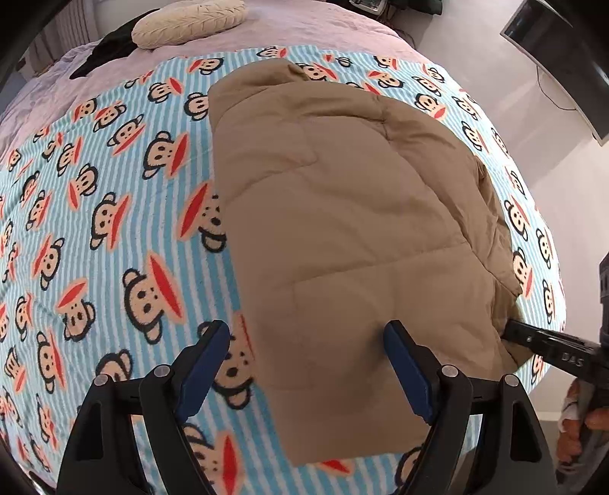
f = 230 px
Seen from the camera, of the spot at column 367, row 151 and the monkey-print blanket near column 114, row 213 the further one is the monkey-print blanket near column 114, row 213.
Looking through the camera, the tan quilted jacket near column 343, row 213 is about 5.2 inches away.
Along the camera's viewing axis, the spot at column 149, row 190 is 9.1 inches out.
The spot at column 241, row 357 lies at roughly 7.6 inches from the camera.
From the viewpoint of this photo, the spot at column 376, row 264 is 5.0 inches away.
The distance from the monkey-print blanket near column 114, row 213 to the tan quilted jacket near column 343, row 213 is 10.8 inches.
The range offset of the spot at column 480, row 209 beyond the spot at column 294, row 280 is 1.3 inches.
